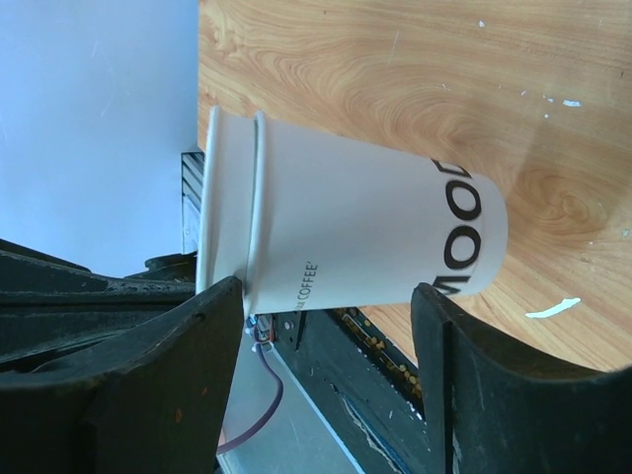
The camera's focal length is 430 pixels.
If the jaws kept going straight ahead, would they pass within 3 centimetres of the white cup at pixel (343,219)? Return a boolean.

True

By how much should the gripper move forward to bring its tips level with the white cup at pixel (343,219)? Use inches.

0.8

